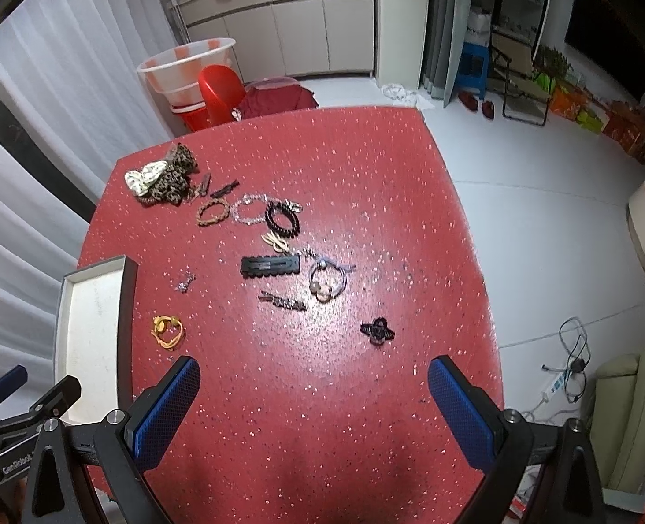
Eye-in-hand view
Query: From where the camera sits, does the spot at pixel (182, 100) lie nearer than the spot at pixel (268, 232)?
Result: no
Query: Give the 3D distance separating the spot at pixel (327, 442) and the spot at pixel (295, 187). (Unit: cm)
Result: 36.6
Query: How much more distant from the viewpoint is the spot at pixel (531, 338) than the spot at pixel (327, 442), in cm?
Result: 54.0
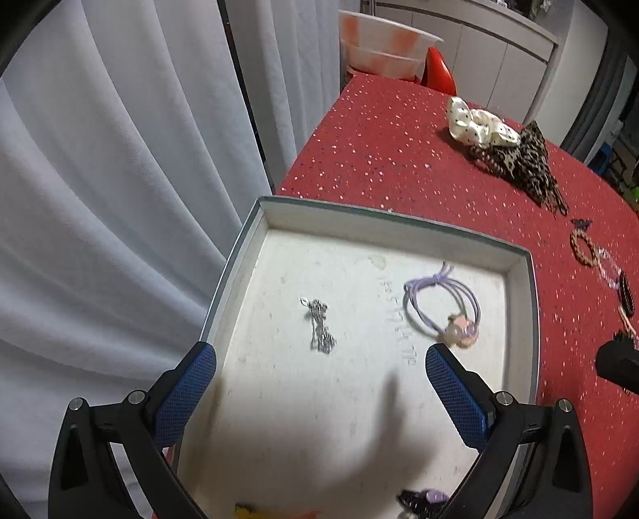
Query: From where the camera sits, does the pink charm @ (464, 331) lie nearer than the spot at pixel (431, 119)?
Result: yes
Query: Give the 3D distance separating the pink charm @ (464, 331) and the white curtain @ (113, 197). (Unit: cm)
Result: 34.2
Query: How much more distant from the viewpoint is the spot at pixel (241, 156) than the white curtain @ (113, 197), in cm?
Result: 20.4
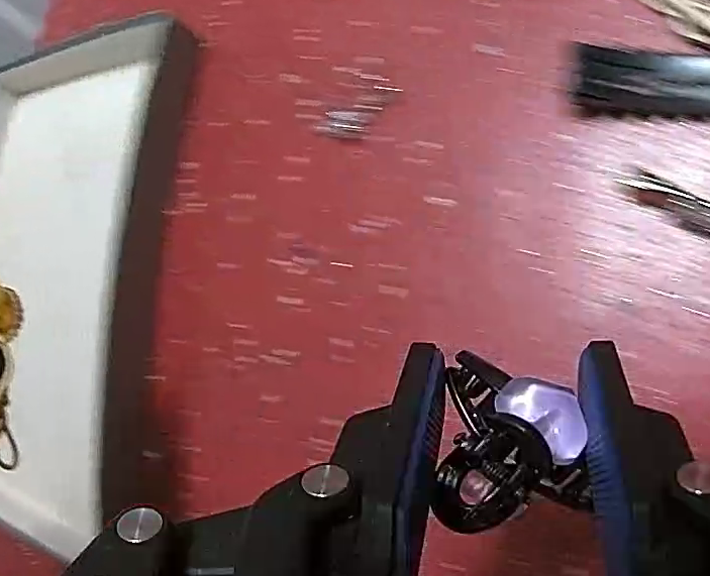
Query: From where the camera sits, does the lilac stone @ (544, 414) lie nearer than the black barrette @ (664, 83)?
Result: yes
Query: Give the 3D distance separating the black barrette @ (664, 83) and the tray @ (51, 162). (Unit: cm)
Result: 35.8
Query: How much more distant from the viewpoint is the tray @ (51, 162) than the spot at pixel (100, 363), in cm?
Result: 9.1
